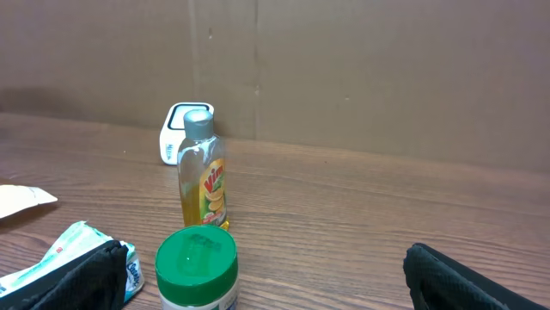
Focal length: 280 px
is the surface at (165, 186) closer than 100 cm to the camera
Yes
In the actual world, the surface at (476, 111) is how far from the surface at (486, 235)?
27.2 cm
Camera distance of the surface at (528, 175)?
54.9 cm
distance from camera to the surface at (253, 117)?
64.3 cm
